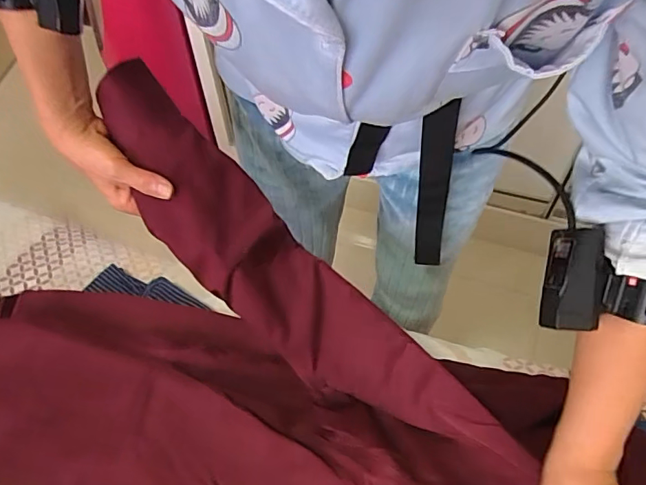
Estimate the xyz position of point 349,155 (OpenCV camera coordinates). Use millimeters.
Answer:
(26, -84, 501)

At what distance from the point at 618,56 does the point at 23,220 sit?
816 millimetres

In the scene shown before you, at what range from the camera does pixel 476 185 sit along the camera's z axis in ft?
2.028

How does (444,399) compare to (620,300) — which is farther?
(444,399)

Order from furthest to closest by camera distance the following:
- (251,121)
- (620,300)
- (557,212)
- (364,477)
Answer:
(557,212), (251,121), (364,477), (620,300)

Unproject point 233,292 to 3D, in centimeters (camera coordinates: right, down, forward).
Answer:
(-9.4, 5.4, 50.4)

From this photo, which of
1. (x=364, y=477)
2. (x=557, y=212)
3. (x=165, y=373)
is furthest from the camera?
(x=557, y=212)

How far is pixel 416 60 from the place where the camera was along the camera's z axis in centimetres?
28.1

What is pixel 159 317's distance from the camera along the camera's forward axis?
613 millimetres

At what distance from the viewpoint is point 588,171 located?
37.4 cm

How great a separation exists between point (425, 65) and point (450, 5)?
40 millimetres

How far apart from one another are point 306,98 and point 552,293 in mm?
213

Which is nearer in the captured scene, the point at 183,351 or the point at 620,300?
the point at 620,300

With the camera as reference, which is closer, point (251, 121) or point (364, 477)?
point (364, 477)

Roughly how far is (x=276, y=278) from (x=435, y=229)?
8.15 inches

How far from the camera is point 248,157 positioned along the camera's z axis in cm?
64.7

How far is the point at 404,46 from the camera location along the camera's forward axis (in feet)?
0.891

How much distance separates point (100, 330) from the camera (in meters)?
0.592

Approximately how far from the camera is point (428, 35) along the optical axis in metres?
0.264

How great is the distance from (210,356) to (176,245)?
146 mm

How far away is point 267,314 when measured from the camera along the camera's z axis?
516mm

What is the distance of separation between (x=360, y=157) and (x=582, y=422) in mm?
303

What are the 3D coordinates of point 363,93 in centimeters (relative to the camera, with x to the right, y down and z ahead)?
(2.4, -8.9, 31.1)
